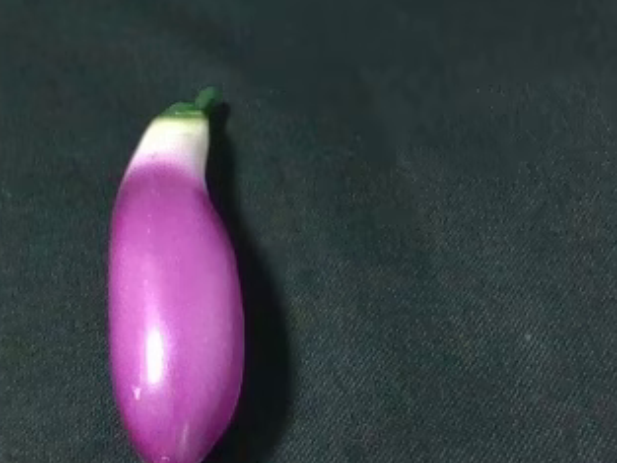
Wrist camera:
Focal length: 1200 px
Operator: Find the distance between the point at (x=182, y=34) and the eggplant at pixel (x=176, y=292).
a: 5.4 cm b: 20.3 cm c: 10.5 cm d: 39.4 cm
Robot: b
Operator: Checking: how far is the point at (x=409, y=320) from my camera right now?
a: 13.4 cm b: 47.7 cm c: 7.1 cm d: 25.3 cm
Robot: b
Operator: What's the length of the vector from the point at (x=409, y=320) to the point at (x=6, y=24)?
a: 26.9 cm b: 17.4 cm c: 64.4 cm d: 41.6 cm
Robot: a
Operator: Could you estimate how far the point at (x=265, y=381) is from the camera?
a: 84.4 cm b: 24.7 cm c: 45.7 cm
Robot: c
